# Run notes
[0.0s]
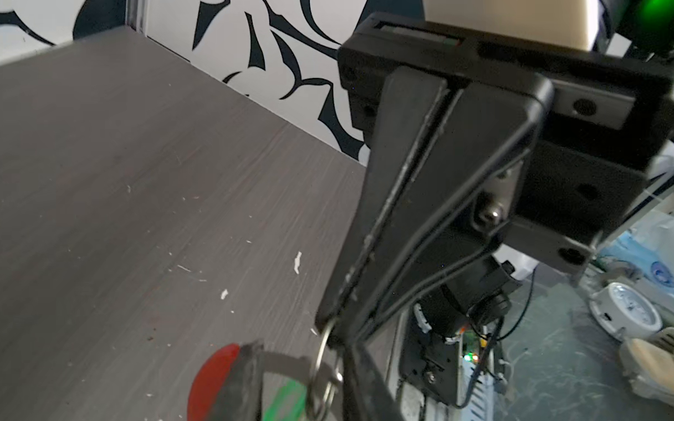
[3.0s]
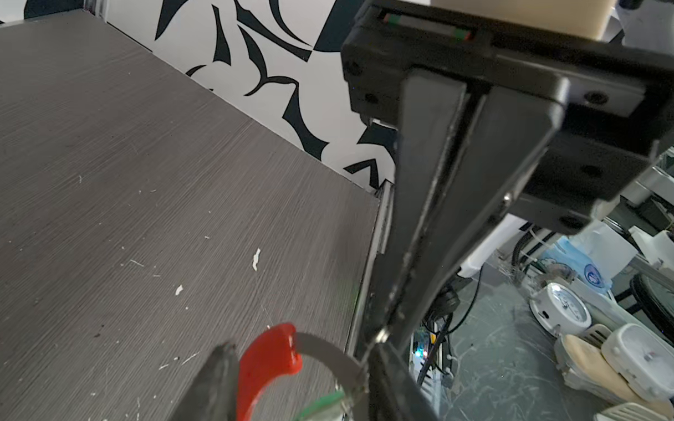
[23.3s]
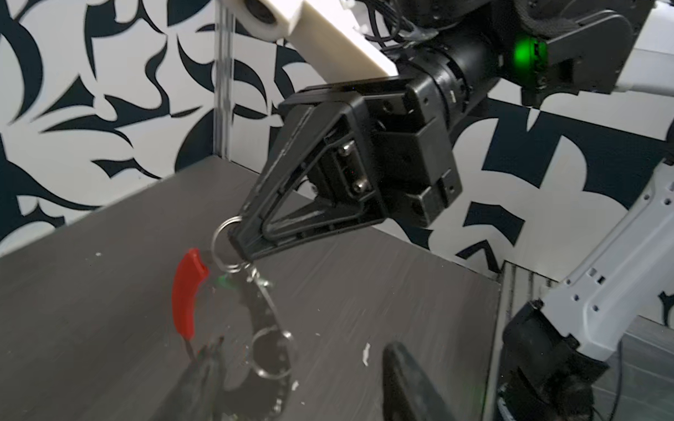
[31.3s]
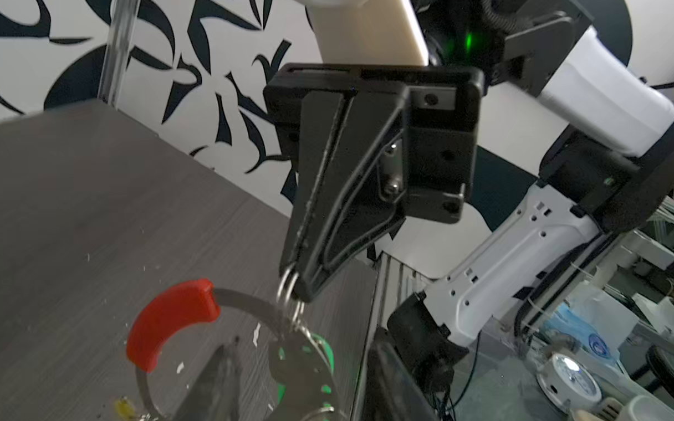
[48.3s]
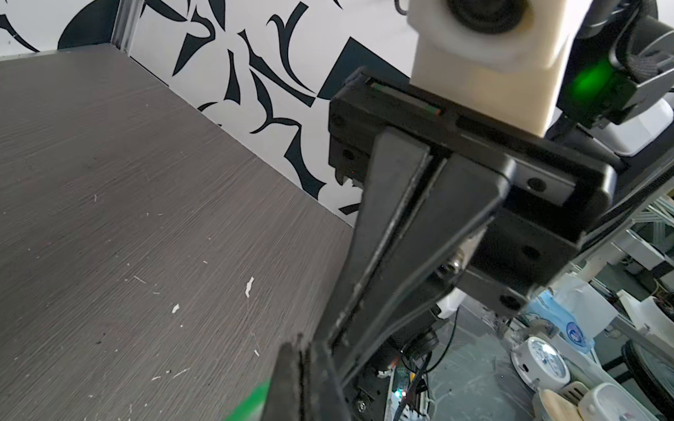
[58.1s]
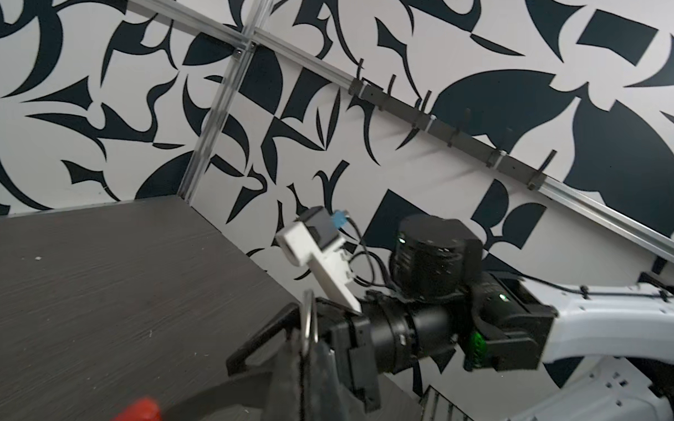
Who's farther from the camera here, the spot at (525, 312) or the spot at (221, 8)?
the spot at (221, 8)

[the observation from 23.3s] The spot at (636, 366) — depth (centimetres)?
62.7 cm

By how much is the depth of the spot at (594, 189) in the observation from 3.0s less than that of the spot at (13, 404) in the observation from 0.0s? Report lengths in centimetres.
16.7 cm

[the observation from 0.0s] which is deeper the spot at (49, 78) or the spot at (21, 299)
the spot at (49, 78)

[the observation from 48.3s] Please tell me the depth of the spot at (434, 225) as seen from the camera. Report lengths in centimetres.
12.1 cm

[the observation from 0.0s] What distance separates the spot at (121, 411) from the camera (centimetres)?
33.8 cm

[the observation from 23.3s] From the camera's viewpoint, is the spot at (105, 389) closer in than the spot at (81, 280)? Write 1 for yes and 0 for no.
1

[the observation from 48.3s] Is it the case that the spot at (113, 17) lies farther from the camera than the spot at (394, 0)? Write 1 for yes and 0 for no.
1

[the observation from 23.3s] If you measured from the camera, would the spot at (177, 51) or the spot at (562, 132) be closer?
the spot at (562, 132)

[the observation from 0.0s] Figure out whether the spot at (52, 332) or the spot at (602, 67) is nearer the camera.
the spot at (602, 67)

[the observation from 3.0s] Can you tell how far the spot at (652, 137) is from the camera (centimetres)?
12.0 cm

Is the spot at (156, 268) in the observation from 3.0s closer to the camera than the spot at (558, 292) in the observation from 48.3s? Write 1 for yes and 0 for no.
1

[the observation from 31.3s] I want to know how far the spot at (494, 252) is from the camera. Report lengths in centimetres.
46.3 cm

